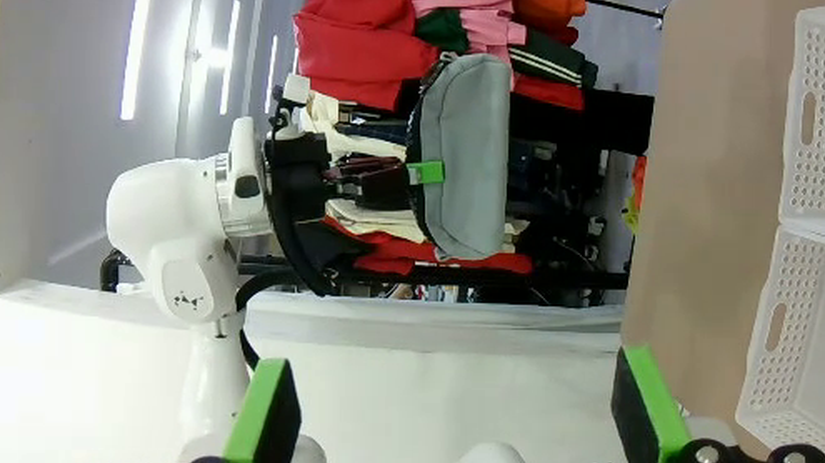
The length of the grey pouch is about 20.9 cm.
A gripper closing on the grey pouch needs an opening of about 10.3 cm.
